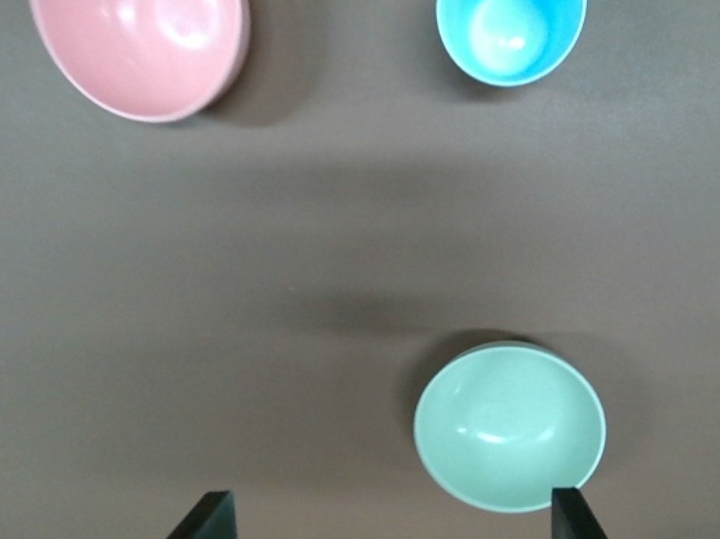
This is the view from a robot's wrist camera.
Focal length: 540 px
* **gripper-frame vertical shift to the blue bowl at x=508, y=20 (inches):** up by 8.6
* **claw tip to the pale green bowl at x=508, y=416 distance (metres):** 0.272
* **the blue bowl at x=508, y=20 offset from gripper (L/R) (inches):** right by 2.5
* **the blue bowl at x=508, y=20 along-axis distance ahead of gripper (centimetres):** 20.6
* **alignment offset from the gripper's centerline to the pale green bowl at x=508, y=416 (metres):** right by 0.075 and down by 0.062
